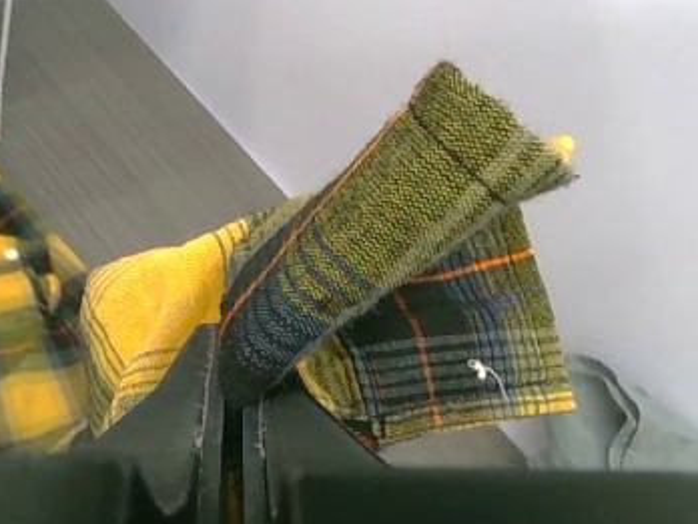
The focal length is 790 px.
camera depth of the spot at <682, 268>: 67.0cm
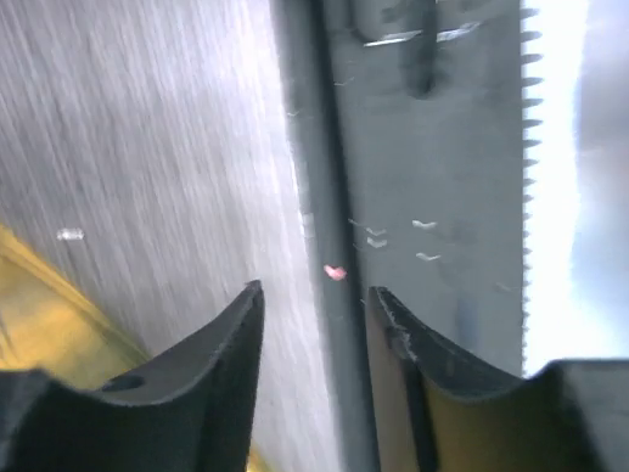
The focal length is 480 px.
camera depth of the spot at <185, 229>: 19.5cm
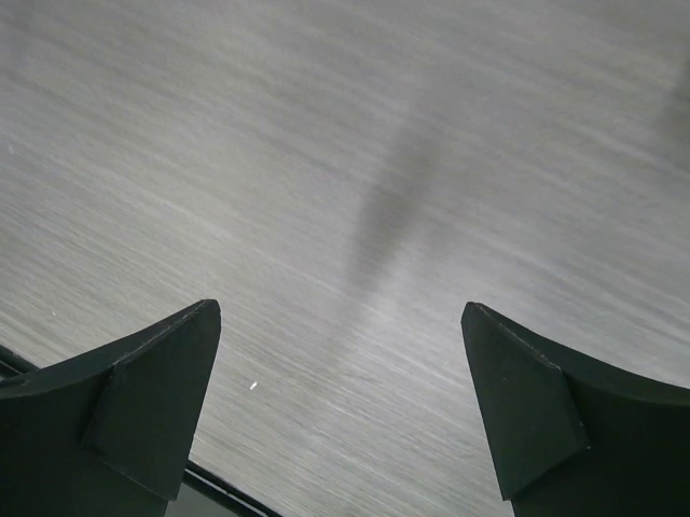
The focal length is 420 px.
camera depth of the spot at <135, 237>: 34.2cm
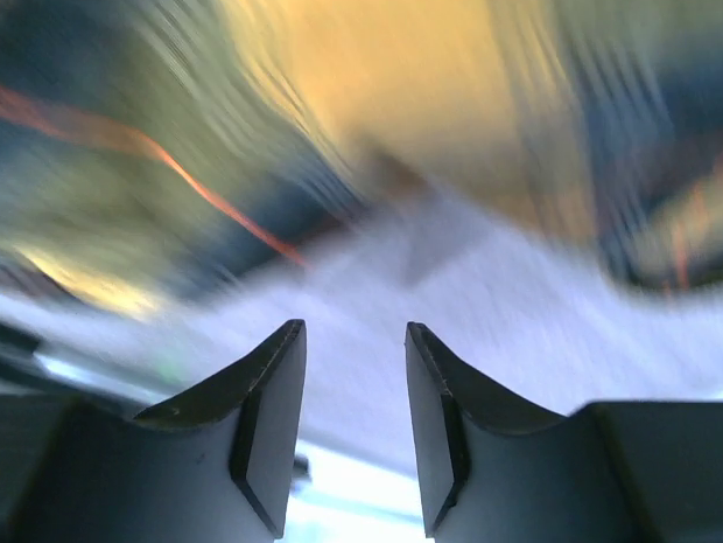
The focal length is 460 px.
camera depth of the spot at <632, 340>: 19.7cm
